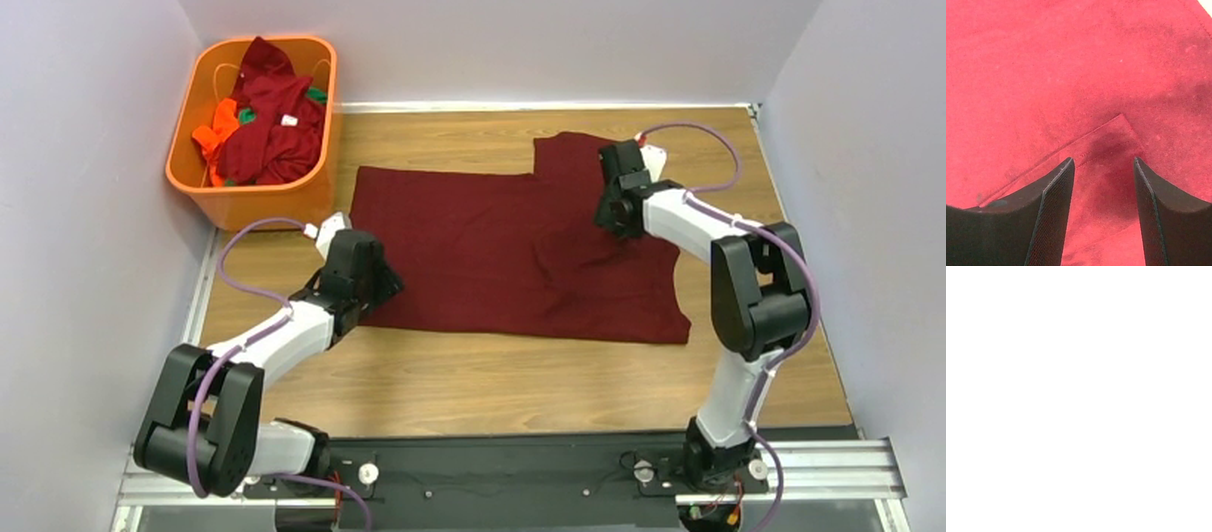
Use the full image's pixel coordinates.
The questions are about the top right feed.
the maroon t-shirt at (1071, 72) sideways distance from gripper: left 2.4 centimetres
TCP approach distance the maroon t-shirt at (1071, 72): 6.4 centimetres
